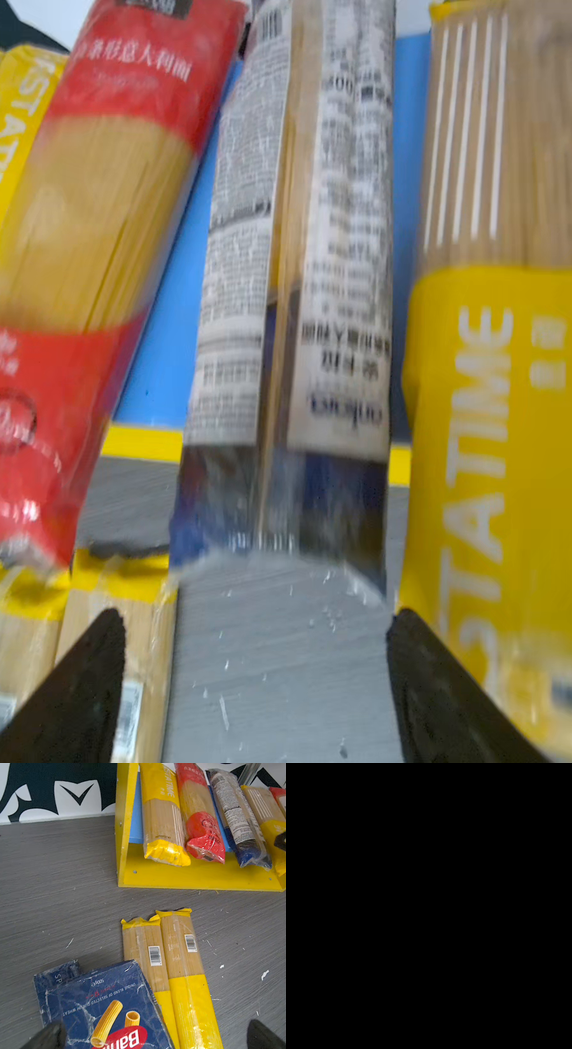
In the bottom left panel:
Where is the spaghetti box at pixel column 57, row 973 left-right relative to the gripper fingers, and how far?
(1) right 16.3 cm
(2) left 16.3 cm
2
